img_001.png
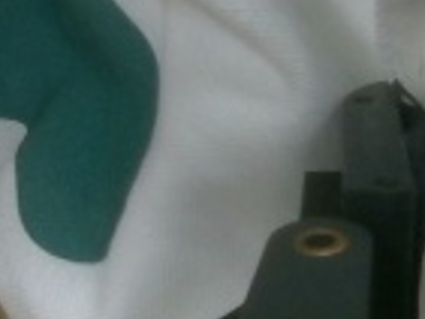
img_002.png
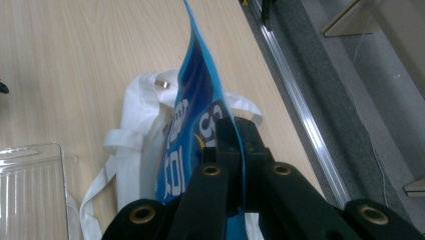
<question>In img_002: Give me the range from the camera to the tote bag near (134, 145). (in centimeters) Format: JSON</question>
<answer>{"result_cm": 26.7}</answer>
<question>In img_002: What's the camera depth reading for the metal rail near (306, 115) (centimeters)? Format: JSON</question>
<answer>{"result_cm": 131.6}</answer>
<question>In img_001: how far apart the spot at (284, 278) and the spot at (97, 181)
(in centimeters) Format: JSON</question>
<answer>{"result_cm": 11.0}</answer>
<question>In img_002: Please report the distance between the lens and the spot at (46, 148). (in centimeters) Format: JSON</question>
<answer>{"result_cm": 34.8}</answer>
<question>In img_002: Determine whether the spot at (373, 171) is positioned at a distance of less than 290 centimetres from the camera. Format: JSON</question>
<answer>{"result": true}</answer>
